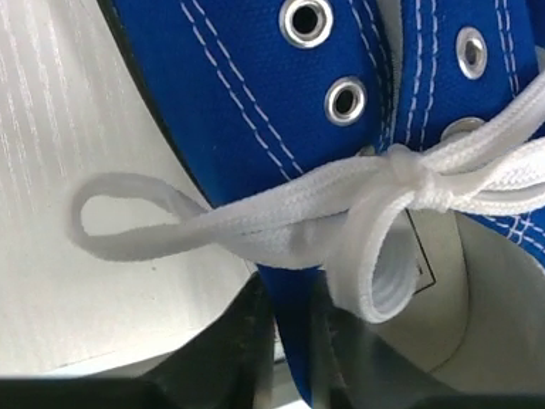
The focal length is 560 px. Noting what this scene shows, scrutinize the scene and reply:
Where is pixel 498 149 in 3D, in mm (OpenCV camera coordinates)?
(41, -10, 99)

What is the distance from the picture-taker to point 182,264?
163mm

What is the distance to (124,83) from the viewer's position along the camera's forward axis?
0.138 metres

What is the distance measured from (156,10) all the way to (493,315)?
0.102 metres

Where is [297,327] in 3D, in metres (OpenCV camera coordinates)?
(0.006, 0.028, 0.125)

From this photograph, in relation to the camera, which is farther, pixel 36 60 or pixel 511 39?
pixel 36 60

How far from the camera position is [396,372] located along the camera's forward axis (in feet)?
0.261

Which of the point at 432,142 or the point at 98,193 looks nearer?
the point at 432,142

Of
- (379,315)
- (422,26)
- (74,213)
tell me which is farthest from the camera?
(74,213)

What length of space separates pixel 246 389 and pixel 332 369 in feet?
0.045

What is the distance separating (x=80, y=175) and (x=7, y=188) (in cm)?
1.7

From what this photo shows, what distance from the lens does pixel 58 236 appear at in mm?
147

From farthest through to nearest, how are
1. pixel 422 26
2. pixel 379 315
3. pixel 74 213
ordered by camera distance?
1. pixel 74 213
2. pixel 379 315
3. pixel 422 26

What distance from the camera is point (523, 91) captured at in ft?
0.345

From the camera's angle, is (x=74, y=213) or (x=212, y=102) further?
(x=74, y=213)

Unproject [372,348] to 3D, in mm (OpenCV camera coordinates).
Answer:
(17, 24, 91)

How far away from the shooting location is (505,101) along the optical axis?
104 mm

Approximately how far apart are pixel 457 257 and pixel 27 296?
112mm

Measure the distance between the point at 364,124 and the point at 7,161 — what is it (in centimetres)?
8.8

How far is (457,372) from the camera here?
5.36 inches

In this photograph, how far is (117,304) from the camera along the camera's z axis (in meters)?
0.160

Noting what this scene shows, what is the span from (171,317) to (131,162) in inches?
2.00

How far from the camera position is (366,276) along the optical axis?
3.99 inches
